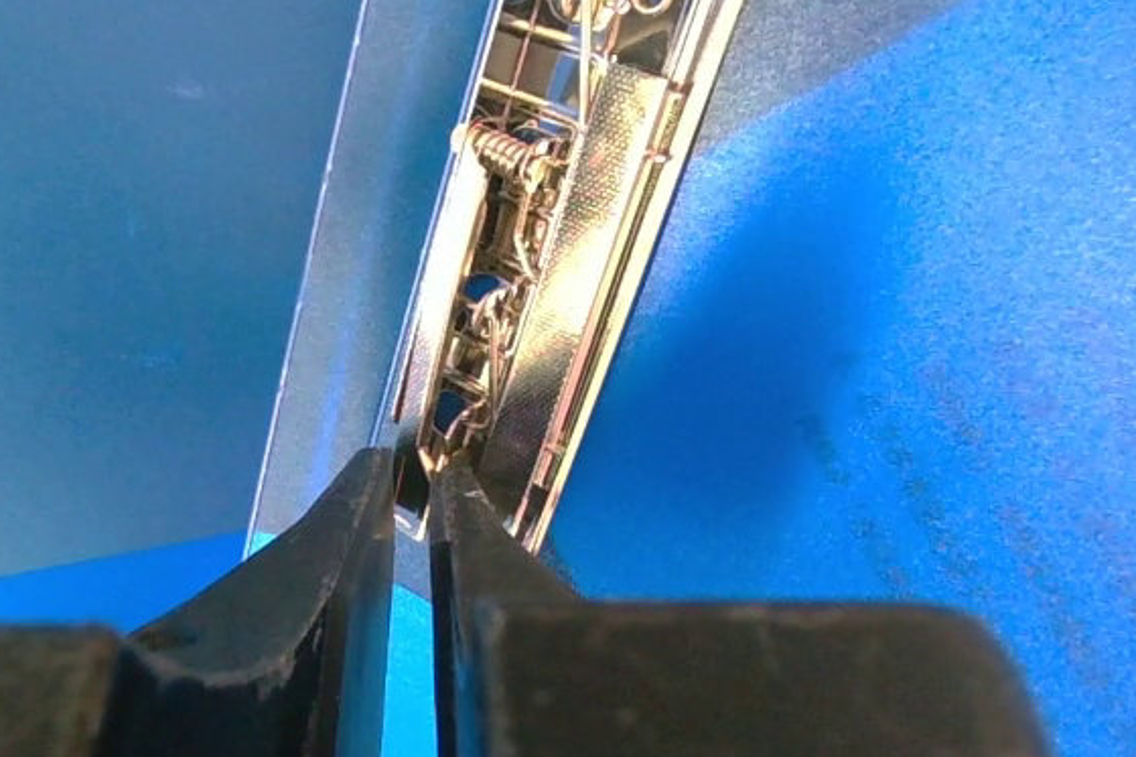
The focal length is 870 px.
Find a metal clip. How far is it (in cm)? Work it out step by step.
Location: (617, 1)
Edge pixels: (442, 191), (648, 260)
Apparent size = √((648 - 442)² + (260 - 191)²) = 217 px
Actual size ≈ 3.2 cm
Distance from the camera = focal length · actual size / apparent size = 870 · 3.2 / 217 = 12.8 cm
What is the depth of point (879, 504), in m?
0.123
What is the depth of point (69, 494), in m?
0.195
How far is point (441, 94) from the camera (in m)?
0.135
